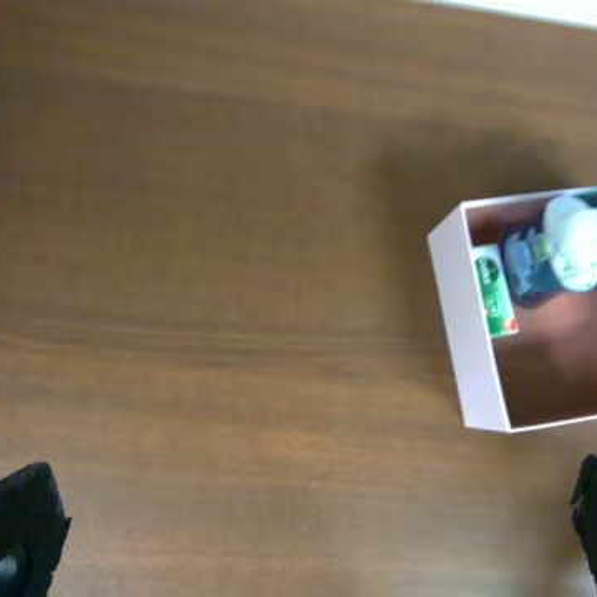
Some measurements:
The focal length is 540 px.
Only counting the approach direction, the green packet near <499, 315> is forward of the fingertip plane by 37.7 centimeters.
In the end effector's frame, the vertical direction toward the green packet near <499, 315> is down.
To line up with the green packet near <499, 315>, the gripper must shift right.
